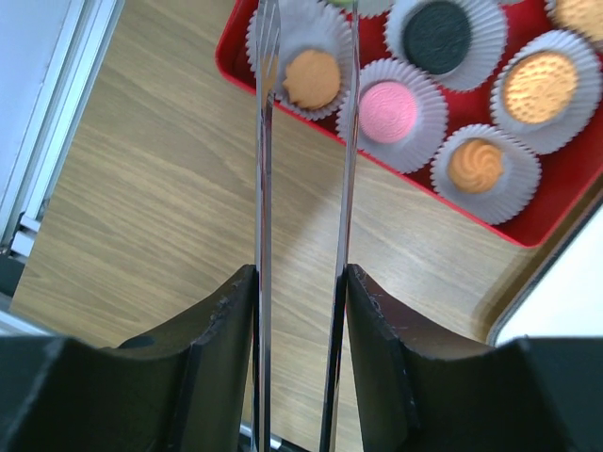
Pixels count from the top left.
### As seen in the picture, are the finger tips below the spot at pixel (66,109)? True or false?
True.

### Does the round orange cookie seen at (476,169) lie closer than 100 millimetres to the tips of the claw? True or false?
false

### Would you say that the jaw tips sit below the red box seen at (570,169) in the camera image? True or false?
True.

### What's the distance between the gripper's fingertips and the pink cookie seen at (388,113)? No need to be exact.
Close to 173 millimetres.

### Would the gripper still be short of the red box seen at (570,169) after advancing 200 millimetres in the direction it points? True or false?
false

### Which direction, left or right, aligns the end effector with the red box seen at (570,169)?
Easy: right.

